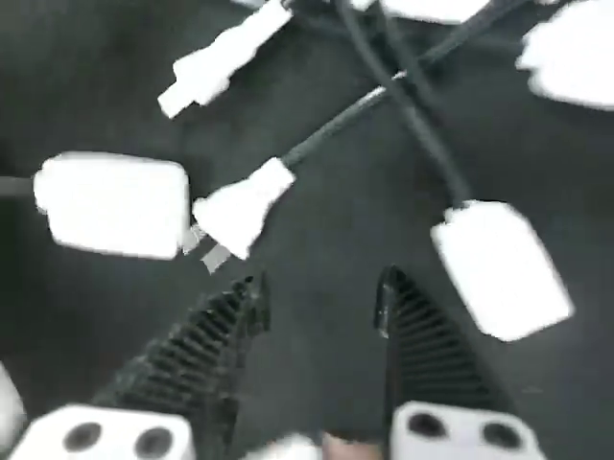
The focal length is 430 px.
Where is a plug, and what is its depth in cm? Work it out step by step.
Location: (203, 72)
Endpoints: (159, 103), (290, 18)
Size in pixels = √((290 − 159)² + (103 − 18)²) = 156 px
Physical size ≈ 5.7 cm
Depth = focal length × physical size / size in pixels = 430 × 5.7 / 156 = 15.7 cm
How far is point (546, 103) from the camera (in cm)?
15.8
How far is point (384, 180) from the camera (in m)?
0.17
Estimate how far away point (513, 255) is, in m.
0.17
